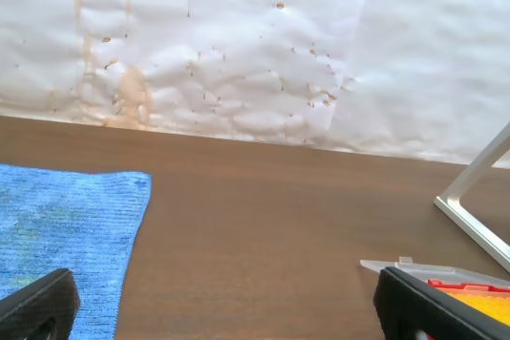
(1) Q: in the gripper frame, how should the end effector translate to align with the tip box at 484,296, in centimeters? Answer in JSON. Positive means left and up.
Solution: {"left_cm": -21.5, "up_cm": -13.3}
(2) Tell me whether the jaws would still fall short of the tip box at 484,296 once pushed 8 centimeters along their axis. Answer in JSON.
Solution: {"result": true}
